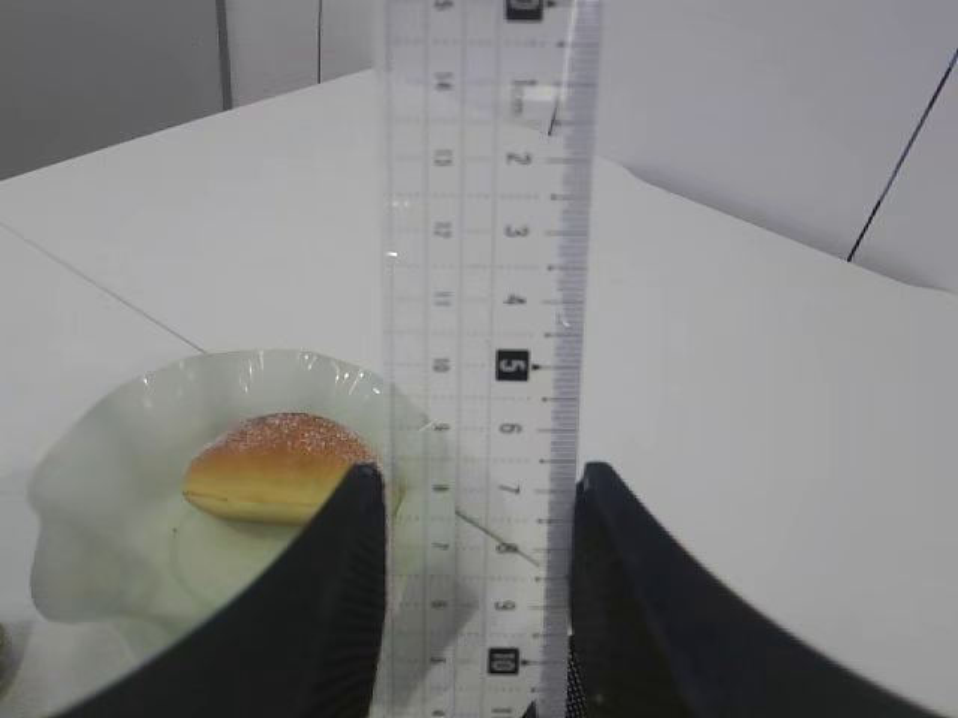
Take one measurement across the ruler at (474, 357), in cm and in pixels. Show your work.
True size ≈ 2.8 cm
Edge pixels: (387, 357), (580, 359)
Apparent size = √((580 − 387)² + (359 − 357)²) = 193 px
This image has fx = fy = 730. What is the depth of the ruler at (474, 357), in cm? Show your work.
Depth = focal length × true size / apparent size = 730 × 2.8 / 193 = 10.6 cm
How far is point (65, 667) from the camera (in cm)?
36.0
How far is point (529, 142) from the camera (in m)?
0.099
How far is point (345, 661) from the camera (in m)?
0.085
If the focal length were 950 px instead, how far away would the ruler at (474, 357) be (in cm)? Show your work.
Depth = focal length × true size / apparent size = 950 × 2.8 / 193 = 13.8 cm
